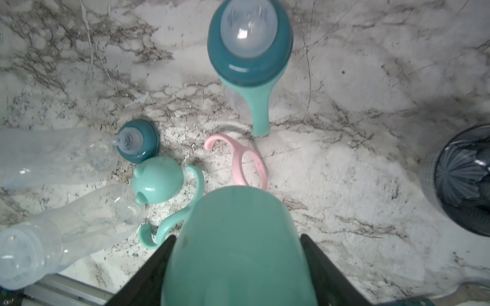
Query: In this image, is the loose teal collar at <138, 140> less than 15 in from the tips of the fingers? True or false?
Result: True.
